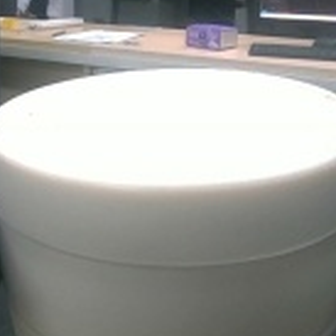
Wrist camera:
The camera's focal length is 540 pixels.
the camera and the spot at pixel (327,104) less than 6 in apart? Yes.
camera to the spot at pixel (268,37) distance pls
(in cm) The spot at pixel (268,37) sits about 188.9 cm away.
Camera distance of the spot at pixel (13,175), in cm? Close to 6.6 cm.
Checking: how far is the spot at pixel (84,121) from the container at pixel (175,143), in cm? Looks like 1.5 cm.
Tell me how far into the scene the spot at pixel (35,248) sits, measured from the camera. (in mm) Its depth is about 69 mm.
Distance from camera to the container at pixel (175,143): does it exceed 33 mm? Yes.
